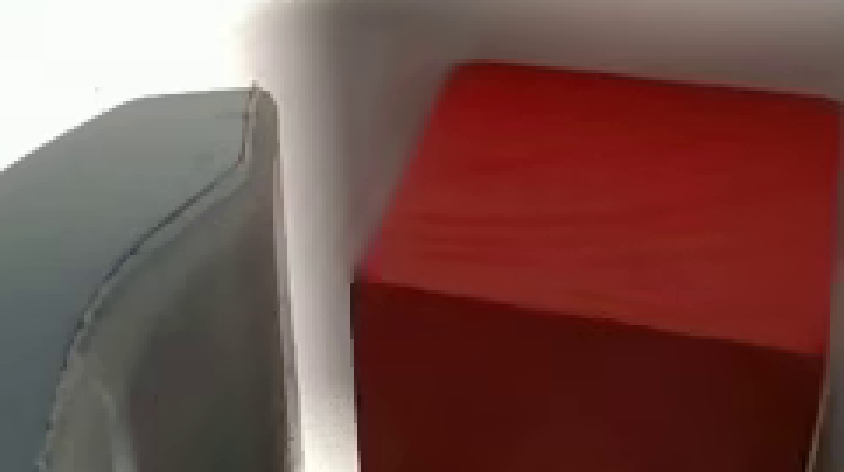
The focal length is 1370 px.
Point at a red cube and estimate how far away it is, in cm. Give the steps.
Position in the image: (593, 281)
Opposite edges: (355, 324), (821, 375)
Span in pixels = sqrt((821 - 355)^2 + (375 - 324)^2) = 469 px
Physical span: about 3.8 cm
Distance = focal length * physical span / span in pixels = 1370 * 3.8 / 469 = 11.1 cm
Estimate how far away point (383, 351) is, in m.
0.120
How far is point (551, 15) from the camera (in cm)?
14.1
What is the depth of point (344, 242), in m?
0.170
